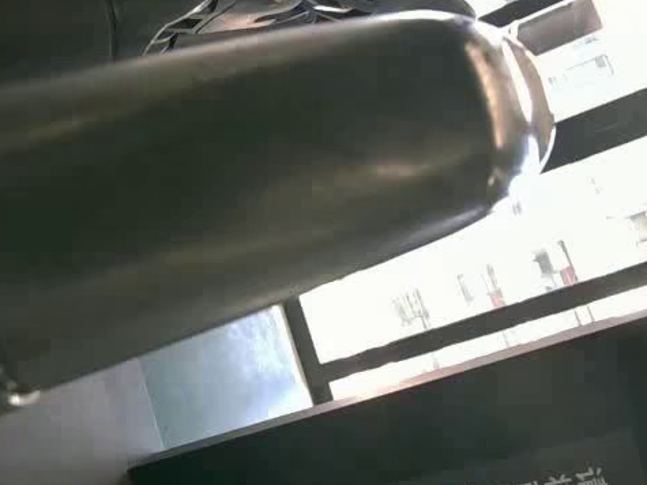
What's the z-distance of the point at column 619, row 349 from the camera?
0.303 m.
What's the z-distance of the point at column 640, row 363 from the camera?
0.299 m.
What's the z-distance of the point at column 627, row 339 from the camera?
0.302 m.
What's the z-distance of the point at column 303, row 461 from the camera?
0.353 m.
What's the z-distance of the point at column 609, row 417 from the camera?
0.303 m.
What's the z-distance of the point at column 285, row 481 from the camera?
0.356 m.
